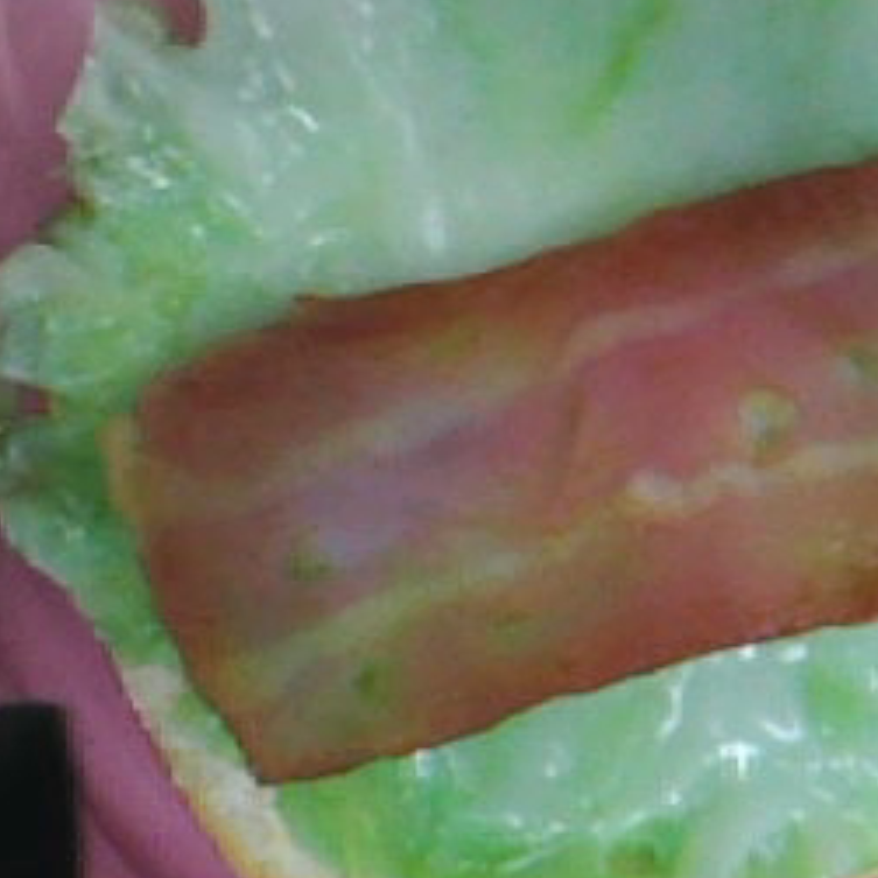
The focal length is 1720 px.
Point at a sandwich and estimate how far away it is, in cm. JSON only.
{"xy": [522, 634], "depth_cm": 16.1}
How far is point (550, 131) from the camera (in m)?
0.166
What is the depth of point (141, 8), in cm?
16.3
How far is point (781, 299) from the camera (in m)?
0.162
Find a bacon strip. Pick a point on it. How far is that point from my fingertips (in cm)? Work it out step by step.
Where the fingertips would meet: pixel (590, 817), depth: about 12.1 cm
Bacon strip: pixel (851, 390), depth: about 16.2 cm
Forward = object depth - fingertip depth = 16.2 - 12.1 = 4.1 cm
Right of the fingertips: about 2.5 cm
Down from the fingertips: about -2.9 cm
Straight-line distance = sqrt(forward^2 + right^2 + down^2) = sqrt(4.1^2 + 2.5^2 + (-2.9)^2) = 5.6 cm
